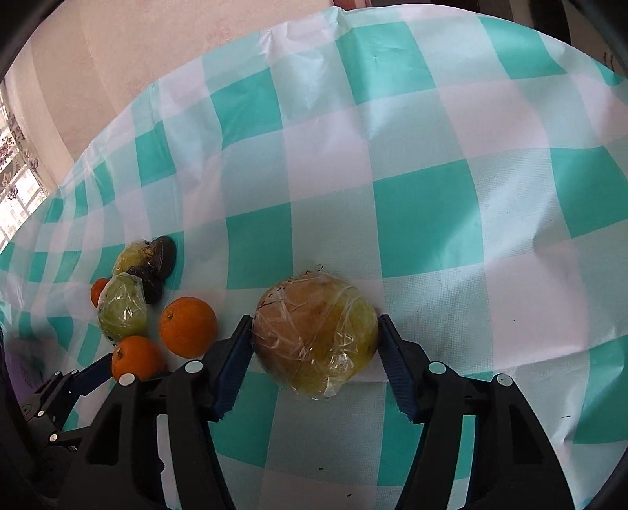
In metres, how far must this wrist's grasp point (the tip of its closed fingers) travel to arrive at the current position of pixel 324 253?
0.044

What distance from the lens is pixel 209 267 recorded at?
0.184m

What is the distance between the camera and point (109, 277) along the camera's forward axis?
222 mm

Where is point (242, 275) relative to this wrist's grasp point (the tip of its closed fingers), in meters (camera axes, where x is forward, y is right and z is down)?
(0.040, -0.054, -0.025)

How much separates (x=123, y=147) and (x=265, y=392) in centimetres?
28.1

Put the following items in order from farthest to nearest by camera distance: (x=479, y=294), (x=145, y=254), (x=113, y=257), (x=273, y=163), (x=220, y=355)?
(x=113, y=257) > (x=145, y=254) > (x=273, y=163) > (x=479, y=294) > (x=220, y=355)

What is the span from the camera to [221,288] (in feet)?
0.566

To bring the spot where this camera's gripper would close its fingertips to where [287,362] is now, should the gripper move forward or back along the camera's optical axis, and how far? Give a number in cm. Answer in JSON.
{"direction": "back", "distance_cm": 3.9}

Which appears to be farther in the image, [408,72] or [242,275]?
[242,275]

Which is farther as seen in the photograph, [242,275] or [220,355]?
[242,275]

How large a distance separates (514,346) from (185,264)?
248 mm

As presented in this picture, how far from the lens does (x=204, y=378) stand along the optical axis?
0.222 ft

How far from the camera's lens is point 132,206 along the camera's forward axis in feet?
0.692

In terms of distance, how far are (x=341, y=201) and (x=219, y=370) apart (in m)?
0.112

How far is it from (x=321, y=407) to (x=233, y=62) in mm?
245

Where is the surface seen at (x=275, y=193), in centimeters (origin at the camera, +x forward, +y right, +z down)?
(16.4, -2.8, -4.7)

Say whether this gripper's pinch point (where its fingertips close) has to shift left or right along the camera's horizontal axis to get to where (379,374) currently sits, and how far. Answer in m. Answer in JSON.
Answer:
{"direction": "right", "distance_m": 0.031}

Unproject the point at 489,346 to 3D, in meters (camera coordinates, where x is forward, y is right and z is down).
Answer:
(0.091, 0.085, 0.042)

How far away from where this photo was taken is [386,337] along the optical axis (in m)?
0.099

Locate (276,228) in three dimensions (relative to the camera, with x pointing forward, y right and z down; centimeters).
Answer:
(16.3, -2.7, -2.2)

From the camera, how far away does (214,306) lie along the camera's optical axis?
16.6cm

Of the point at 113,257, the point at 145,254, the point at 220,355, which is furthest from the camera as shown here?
the point at 113,257

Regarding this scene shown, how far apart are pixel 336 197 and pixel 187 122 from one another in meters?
0.154

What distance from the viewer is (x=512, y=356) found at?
0.082 meters

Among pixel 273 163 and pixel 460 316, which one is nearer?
pixel 460 316

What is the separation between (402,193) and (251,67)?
150 millimetres

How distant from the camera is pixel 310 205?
15.3 centimetres
